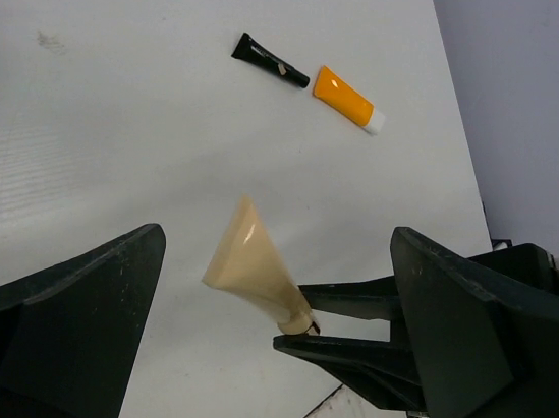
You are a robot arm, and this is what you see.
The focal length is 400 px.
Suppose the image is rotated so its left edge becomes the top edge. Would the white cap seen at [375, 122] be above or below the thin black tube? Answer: Below.
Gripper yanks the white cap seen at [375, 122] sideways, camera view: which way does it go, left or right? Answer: Left.
